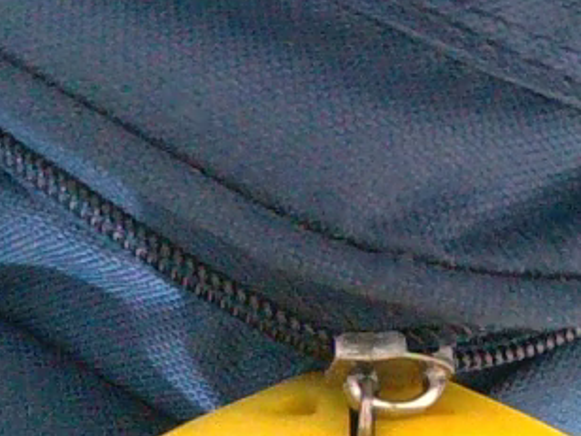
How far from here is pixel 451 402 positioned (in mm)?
81

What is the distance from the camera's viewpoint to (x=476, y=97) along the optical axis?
0.087m

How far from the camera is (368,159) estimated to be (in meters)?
0.089

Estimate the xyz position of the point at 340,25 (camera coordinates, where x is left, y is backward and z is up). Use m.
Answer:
(-0.006, -0.089, 0.024)

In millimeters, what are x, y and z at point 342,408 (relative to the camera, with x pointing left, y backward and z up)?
(-6, -81, -20)

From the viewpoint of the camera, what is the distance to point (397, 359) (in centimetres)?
8.8

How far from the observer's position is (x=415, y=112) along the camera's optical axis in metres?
0.088

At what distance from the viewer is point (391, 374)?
0.086 meters

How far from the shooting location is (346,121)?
8.9 centimetres

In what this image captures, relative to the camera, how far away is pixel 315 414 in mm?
81

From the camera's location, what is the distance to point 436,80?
0.287 feet
